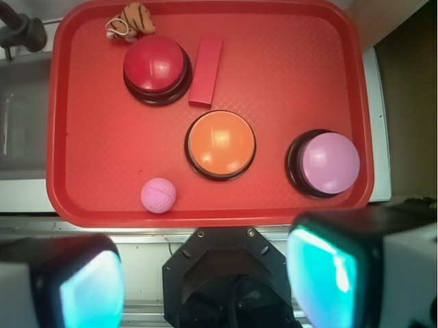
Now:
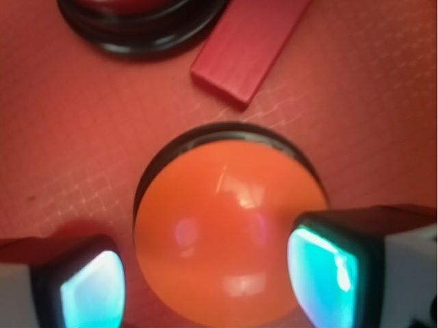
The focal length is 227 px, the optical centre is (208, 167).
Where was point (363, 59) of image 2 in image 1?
[245, 75]
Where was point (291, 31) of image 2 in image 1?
[216, 77]
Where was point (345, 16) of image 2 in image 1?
[233, 62]
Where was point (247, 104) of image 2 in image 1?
[211, 104]
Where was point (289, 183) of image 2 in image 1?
[231, 120]
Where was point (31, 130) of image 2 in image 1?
[132, 144]
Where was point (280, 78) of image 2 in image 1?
[219, 92]
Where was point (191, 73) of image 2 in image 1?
[189, 101]
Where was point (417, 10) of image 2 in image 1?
[262, 45]
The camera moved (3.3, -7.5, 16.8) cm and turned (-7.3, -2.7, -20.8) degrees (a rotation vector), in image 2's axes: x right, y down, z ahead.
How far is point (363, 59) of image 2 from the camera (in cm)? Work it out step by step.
Same point in image 1: (245, 75)
Lens distortion: too large to triangulate
Estimated depth ≈ 10.4 cm
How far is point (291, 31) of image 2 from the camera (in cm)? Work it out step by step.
Same point in image 1: (216, 77)
Lens distortion: too large to triangulate
Estimated depth ≈ 9.0 cm
